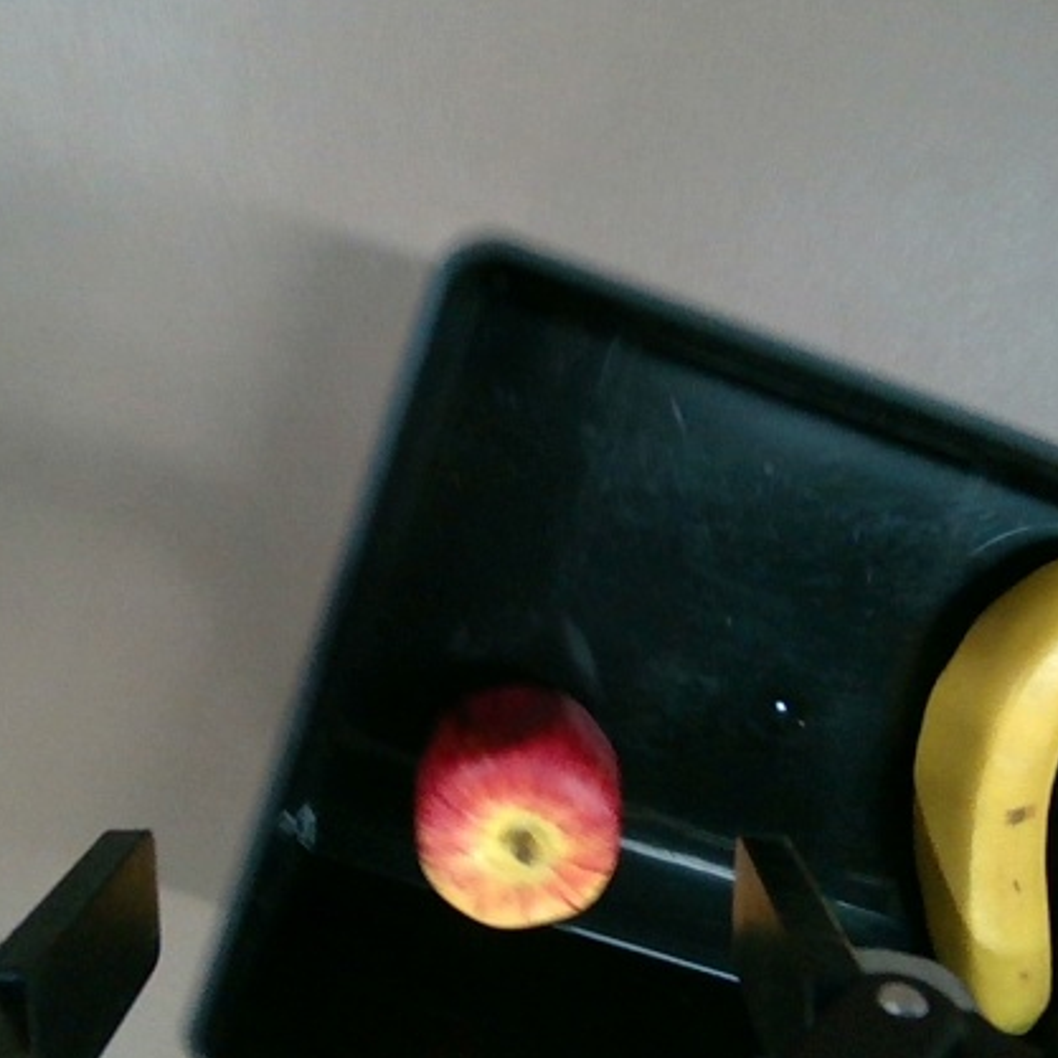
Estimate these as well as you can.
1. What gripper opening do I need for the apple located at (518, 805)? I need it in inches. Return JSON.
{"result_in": 2.4}
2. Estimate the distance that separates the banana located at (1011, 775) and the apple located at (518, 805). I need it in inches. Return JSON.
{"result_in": 6.3}
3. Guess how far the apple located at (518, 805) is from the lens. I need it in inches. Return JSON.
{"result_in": 11.4}
